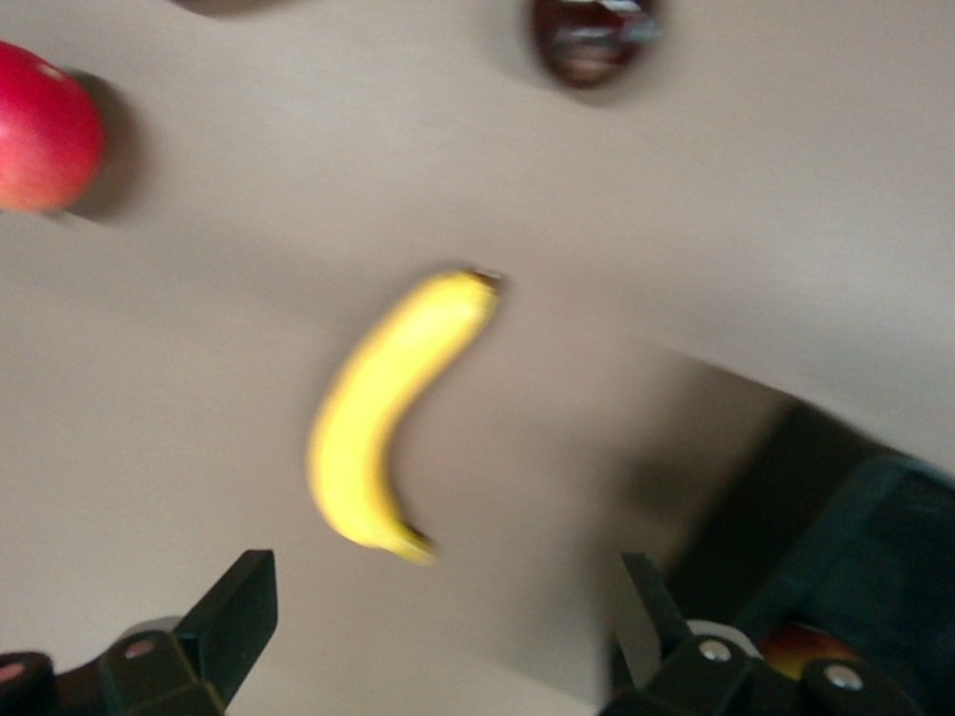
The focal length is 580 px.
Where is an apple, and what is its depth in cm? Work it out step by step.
Pixel: (51, 127)
Opposite edges: (52, 66), (52, 209)
Span in pixels = 209 - 66 = 143 px
Physical span ~ 6.9 cm
Depth = focal length * physical span / span in pixels = 580 * 6.9 / 143 = 28.0 cm
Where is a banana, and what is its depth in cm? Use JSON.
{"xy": [406, 351], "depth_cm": 30.8}
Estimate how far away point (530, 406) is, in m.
0.349
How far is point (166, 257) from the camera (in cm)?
34.4
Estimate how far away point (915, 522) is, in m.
0.345
